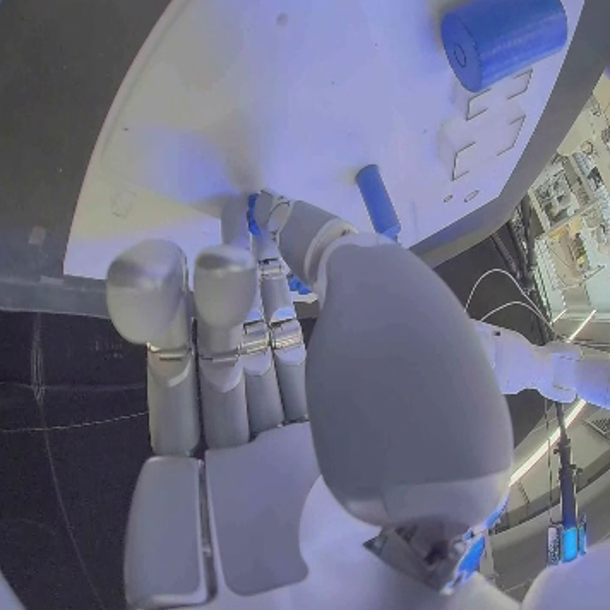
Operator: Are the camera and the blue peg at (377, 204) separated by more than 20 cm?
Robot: no
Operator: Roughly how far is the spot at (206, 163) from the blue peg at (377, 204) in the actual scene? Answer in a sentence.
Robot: I'd say 10.2 cm.
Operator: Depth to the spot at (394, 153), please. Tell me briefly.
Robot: Roughly 14.5 cm from the viewpoint.
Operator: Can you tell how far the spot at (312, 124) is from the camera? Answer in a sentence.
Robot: The spot at (312, 124) sits about 10.8 cm away.
